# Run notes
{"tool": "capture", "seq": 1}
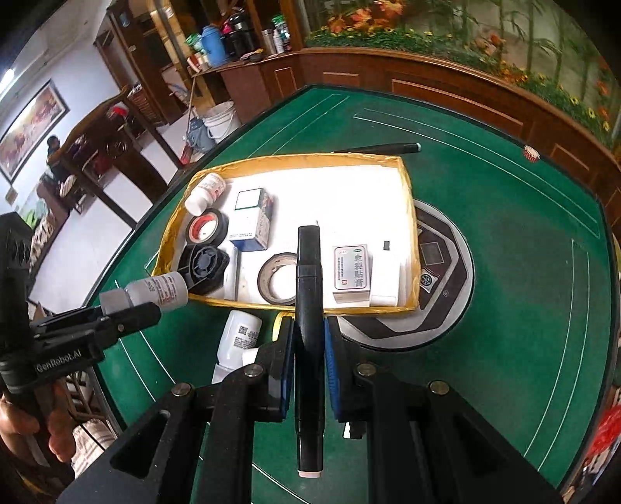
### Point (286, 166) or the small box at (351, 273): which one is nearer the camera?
The small box at (351, 273)

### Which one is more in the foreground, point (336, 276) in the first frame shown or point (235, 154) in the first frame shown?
Point (336, 276) in the first frame shown

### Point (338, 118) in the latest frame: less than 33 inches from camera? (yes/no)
Yes

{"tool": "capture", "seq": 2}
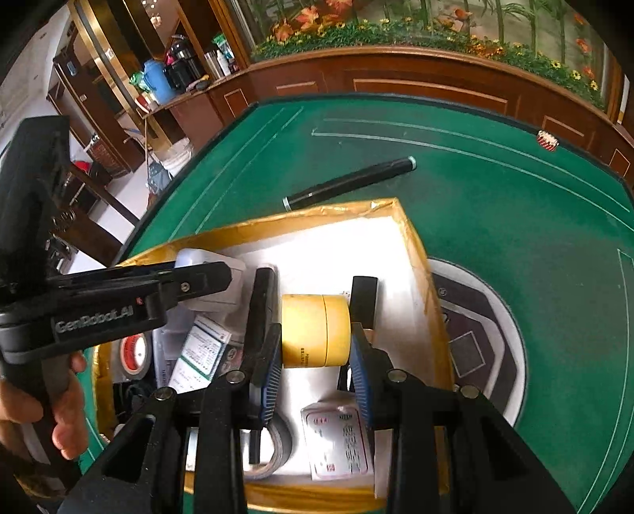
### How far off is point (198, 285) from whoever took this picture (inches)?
Approximately 4.9 inches

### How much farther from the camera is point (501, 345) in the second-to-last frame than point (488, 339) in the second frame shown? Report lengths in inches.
1.4 inches

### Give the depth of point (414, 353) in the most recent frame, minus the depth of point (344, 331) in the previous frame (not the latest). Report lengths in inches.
-3.7 inches

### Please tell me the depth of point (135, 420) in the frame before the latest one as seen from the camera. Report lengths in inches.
Approximately 7.8 inches

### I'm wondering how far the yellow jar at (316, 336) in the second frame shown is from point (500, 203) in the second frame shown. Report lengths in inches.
Approximately 9.1 inches

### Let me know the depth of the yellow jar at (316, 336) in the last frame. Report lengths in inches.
Approximately 4.1 inches

